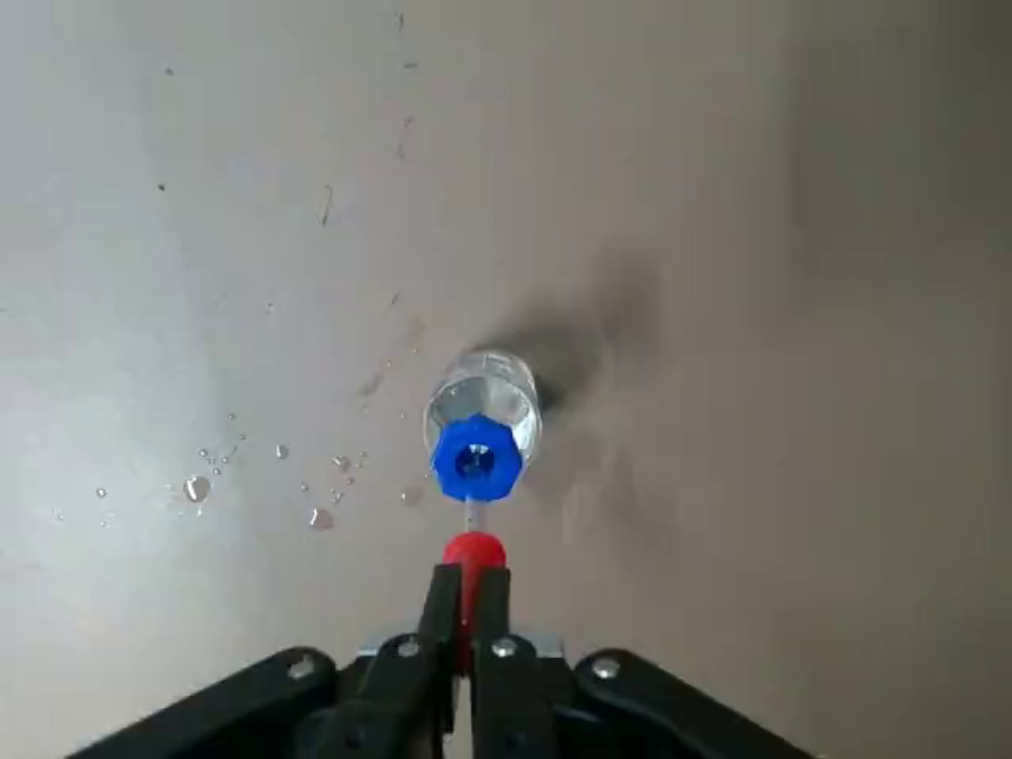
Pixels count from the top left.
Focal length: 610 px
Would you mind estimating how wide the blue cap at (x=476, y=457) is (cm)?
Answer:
3.5cm
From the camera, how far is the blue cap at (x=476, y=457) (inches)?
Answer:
9.7in
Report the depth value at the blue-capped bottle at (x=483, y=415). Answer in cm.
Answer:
25.6cm
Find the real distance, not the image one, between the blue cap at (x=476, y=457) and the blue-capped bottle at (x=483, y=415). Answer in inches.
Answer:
0.8in
